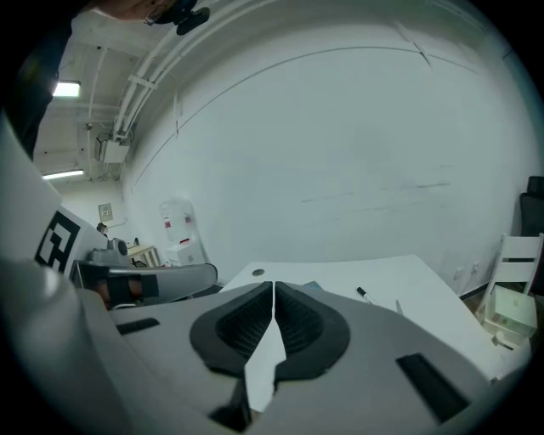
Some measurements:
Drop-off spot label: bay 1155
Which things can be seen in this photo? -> There is a gripper with black ribbed fingers, a white table with a few small items on it, a white chair, a white wall, pipes and ceiling lights.
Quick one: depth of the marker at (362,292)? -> 0.342 m.
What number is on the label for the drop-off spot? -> The drop-off spot is labelled bay 1155.
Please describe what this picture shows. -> A wide-angle view from a gripper with black fingers looks over a white table toward a large white wall, with a white chair on the right and lit ceiling lights on the left.
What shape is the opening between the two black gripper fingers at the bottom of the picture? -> A narrow, pointed wedge
